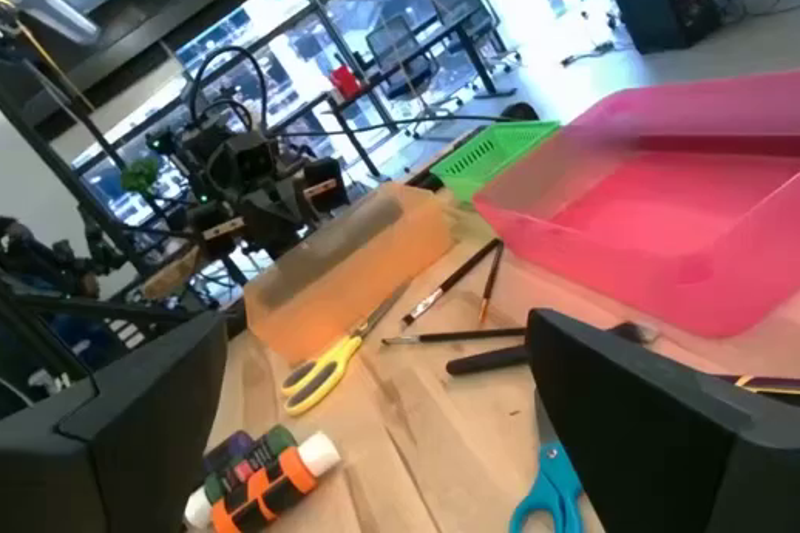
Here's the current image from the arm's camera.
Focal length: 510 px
<question>From the wrist camera's view, which side of the blue scissors faces toward the gripper: right or left?</question>
<answer>left</answer>
<question>Working right-to-left across the frame, which of the white cap at pixel (317, 450) and the blue scissors gets handled last, the white cap at pixel (317, 450) or the blue scissors?</question>
<answer>the white cap</answer>
